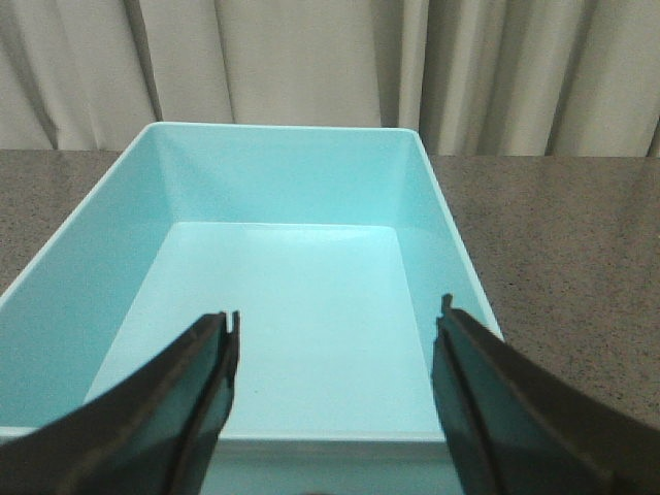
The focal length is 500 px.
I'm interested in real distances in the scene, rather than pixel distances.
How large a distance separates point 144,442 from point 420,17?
585 millimetres

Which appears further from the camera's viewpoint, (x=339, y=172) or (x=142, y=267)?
(x=339, y=172)

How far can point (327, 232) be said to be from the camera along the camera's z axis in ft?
1.60

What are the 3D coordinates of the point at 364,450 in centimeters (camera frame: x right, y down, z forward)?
(1.3, 8.5, 19.1)

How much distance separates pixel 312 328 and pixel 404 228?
0.425 ft

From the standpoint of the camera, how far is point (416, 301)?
39.0cm

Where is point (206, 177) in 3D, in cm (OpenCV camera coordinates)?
(-11.6, -4.4, 47.2)

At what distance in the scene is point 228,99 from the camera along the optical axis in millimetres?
612

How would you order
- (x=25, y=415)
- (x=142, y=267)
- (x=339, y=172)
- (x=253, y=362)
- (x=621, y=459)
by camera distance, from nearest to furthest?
(x=621, y=459) → (x=25, y=415) → (x=253, y=362) → (x=142, y=267) → (x=339, y=172)

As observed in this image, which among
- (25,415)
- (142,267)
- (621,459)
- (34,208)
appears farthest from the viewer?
(34,208)

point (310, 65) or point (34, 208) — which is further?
point (310, 65)

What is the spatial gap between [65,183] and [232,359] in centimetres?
52.9

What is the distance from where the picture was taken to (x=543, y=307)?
1.334 feet

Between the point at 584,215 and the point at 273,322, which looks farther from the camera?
the point at 584,215

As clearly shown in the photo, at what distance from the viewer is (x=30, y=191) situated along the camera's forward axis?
0.55 meters

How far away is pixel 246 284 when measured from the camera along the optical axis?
16.51 inches

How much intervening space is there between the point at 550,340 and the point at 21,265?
0.43m

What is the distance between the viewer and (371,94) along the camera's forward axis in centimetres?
62.0

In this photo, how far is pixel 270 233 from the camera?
0.48m

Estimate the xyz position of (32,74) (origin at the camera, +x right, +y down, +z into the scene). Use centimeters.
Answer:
(-35.1, -17.6, 60.0)

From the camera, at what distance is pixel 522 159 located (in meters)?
0.65

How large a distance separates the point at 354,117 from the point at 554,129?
28.3 centimetres

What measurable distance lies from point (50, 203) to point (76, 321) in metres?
0.26
